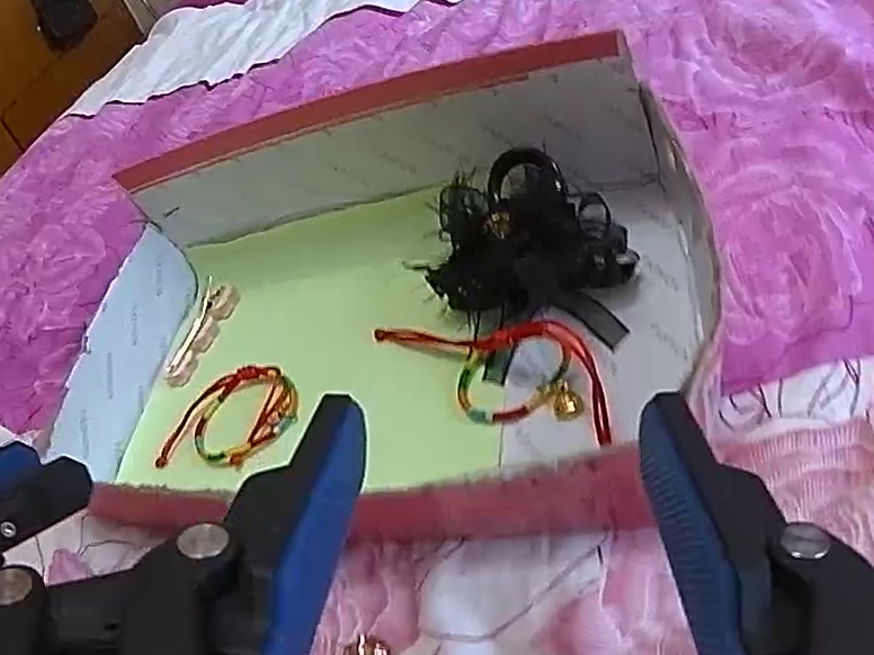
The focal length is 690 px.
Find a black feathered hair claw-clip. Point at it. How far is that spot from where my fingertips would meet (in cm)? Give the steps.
Where the fingertips would meet: at (504, 427), depth ≈ 12.9 cm
Black feathered hair claw-clip: at (531, 243), depth ≈ 25.0 cm
Ahead = object depth - fingertip depth = 25.0 - 12.9 = 12.1 cm
Right of the fingertips ≈ 1.0 cm
Down from the fingertips ≈ -3.4 cm
Distance = sqrt(ahead^2 + right^2 + down^2) = sqrt(12.1^2 + 1.0^2 + (-3.4)^2) = 12.6 cm
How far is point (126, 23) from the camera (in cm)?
222.7
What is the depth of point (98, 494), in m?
0.232
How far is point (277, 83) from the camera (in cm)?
51.4
